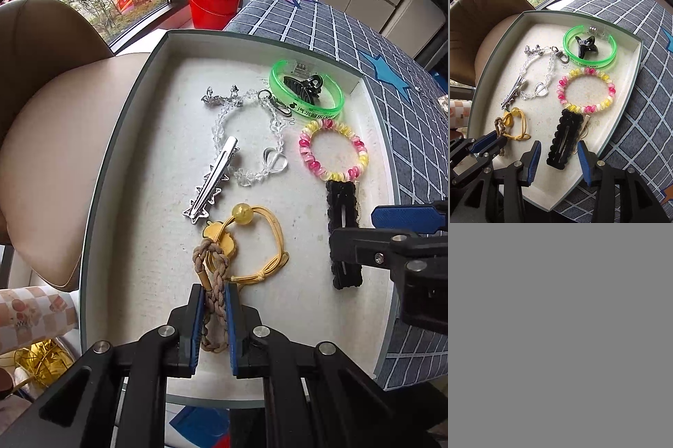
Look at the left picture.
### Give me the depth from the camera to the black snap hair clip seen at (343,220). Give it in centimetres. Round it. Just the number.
14

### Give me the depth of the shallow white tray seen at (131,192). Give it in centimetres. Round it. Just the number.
14

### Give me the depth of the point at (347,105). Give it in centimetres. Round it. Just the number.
18

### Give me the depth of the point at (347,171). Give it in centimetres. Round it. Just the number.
16

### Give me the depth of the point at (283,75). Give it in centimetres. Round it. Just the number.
17

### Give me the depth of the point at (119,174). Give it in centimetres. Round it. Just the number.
13

